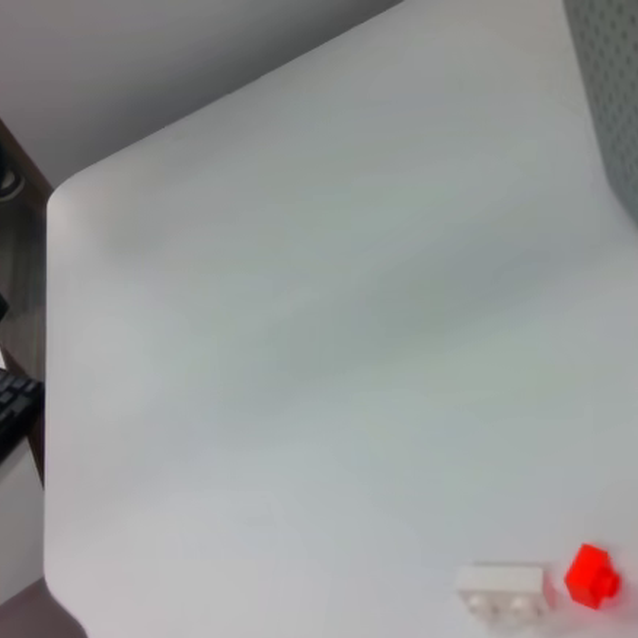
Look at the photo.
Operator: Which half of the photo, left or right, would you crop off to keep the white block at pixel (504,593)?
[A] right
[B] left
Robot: [B]
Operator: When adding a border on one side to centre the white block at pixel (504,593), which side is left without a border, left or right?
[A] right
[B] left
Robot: [B]
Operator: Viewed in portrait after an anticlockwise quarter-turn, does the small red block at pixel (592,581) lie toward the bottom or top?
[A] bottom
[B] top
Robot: [B]
